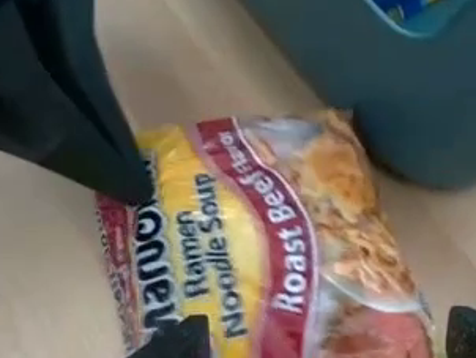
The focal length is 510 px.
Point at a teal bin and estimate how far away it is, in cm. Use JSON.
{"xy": [461, 82], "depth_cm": 18.7}
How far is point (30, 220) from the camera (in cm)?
20.3
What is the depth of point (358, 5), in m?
0.204
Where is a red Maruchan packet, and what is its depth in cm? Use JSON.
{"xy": [257, 248], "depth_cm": 17.4}
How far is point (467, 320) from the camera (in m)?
0.098
